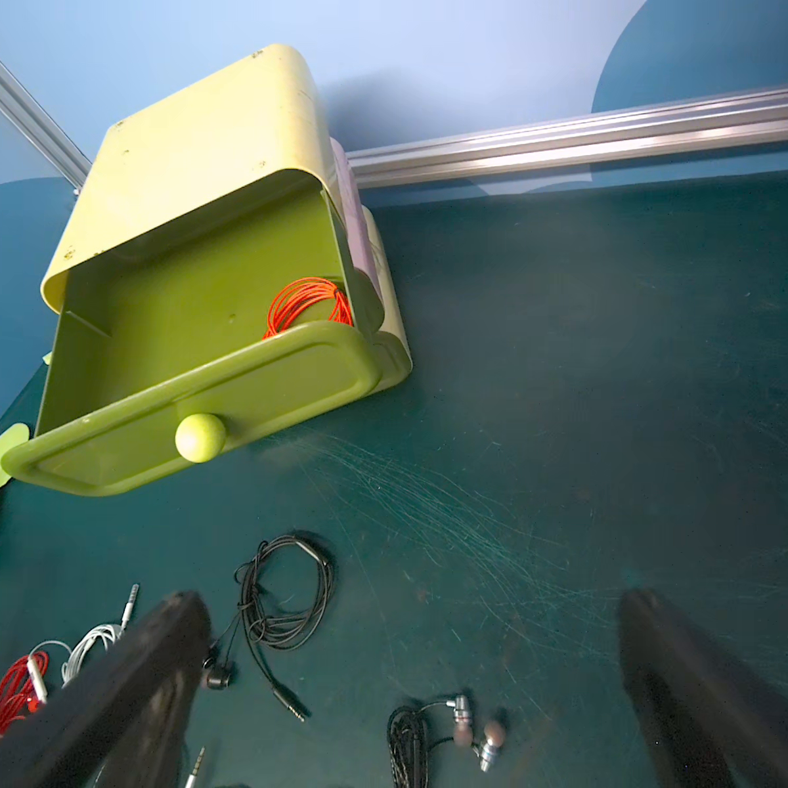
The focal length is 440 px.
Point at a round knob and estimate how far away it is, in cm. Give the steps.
Pixel: (201, 431)
Edge pixels: (175, 438), (225, 438)
Size in pixels = 225 - 175 = 50 px
Actual size ≈ 2.4 cm
Distance = focal length * actual size / size in pixels = 440 * 2.4 / 50 = 21.1 cm
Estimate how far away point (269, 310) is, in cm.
30.1
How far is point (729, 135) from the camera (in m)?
0.379
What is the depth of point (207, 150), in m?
0.306
